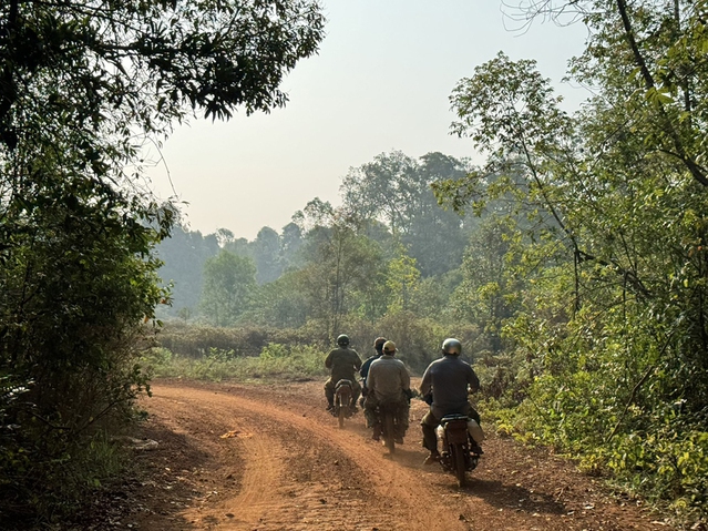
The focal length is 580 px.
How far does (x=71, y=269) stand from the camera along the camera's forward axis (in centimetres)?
579

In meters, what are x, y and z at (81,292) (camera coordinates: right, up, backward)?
(-2.90, -0.28, -6.15)

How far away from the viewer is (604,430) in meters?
8.43

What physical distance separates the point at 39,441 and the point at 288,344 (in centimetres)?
2732

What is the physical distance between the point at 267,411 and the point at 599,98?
10.2 meters

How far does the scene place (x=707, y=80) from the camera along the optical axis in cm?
704

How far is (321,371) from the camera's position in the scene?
2253 cm

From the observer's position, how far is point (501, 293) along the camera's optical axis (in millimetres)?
30445

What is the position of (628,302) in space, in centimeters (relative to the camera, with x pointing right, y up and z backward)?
(437, -58, -920)

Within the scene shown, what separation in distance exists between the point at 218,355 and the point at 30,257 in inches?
924

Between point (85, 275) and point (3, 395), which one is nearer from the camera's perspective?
point (3, 395)

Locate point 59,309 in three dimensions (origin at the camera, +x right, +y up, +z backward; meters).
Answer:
(-3.04, -0.46, -5.97)

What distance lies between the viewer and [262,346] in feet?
107

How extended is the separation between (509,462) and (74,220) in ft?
22.7

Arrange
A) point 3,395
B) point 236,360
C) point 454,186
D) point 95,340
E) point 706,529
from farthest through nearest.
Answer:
point 236,360 → point 454,186 → point 95,340 → point 706,529 → point 3,395

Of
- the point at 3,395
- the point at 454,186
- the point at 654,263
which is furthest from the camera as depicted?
the point at 454,186

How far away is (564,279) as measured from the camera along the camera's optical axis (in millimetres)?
10972

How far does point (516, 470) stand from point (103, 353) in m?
5.74

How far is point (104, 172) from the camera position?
4.94 metres

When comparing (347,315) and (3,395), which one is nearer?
(3,395)

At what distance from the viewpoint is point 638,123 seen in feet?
25.5

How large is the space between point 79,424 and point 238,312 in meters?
56.4

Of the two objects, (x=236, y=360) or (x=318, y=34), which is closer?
(x=318, y=34)
